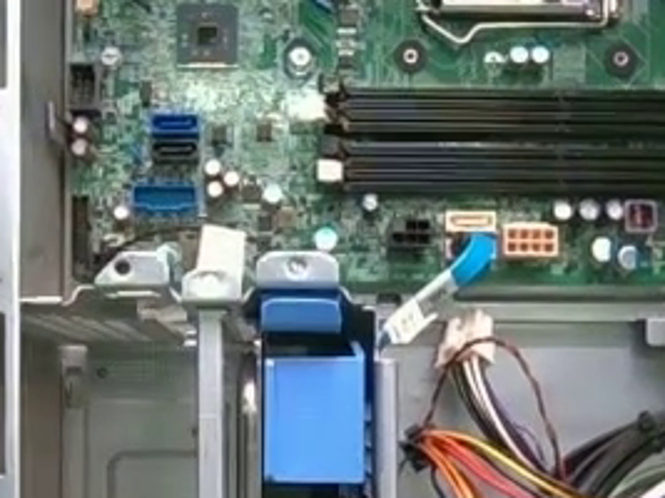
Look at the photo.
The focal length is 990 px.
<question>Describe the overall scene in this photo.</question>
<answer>The photo looks down into a desktop computer. A green circuit board with long black slots and small connectors fills the top, while grey metal framework and a bright blue plastic part sit below it. Bundles of colourful wires lie at the lower right.</answer>
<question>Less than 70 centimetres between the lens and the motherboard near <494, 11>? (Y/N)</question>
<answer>Y</answer>
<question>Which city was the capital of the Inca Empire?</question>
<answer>Cusco was the capital of the Inca Empire.</answer>
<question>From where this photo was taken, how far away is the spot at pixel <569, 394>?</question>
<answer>36.0 centimetres</answer>
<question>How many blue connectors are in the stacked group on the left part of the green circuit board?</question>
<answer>There are two blue connectors in that group.</answer>
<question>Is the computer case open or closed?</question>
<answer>Open</answer>
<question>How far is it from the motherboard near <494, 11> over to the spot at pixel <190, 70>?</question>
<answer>11.0 centimetres</answer>
